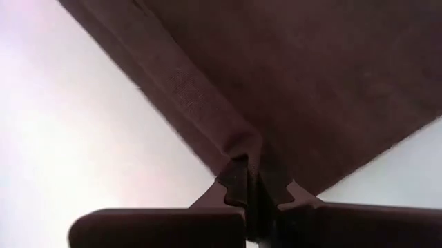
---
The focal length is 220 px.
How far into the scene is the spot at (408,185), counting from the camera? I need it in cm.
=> It's roughly 12.1cm from the lens.
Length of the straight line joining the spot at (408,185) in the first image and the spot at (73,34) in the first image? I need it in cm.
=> That's roughly 25.3cm.
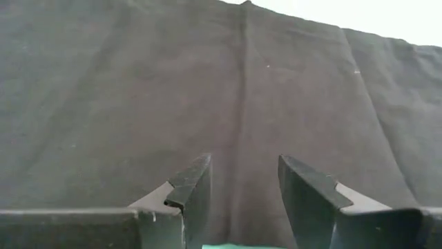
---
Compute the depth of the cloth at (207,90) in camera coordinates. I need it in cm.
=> It's about 16.9cm away.
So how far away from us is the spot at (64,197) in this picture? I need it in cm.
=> Close to 11.4cm.
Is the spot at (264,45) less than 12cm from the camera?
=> No.
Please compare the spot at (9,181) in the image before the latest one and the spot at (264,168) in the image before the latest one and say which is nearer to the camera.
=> The spot at (264,168) in the image before the latest one sits closer.
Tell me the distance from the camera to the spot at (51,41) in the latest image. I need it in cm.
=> Somewhere near 17.2cm.
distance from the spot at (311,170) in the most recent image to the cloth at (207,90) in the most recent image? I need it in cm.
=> It comes to 10.5cm.
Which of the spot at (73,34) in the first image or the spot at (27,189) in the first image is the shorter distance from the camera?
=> The spot at (73,34) in the first image, it seems.
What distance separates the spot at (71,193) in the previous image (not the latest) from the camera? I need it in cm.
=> Somewhere near 19.2cm.
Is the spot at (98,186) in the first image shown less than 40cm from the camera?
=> Yes.
